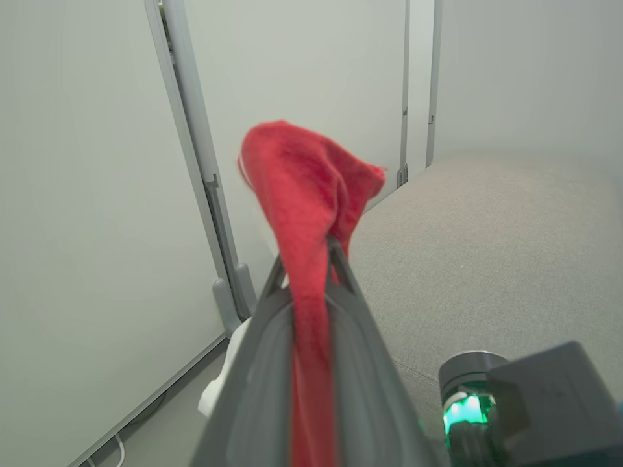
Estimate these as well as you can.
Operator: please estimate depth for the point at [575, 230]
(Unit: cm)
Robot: 62.9 cm
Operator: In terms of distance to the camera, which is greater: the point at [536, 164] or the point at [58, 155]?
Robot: the point at [536, 164]
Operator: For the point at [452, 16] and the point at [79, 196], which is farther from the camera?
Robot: the point at [452, 16]
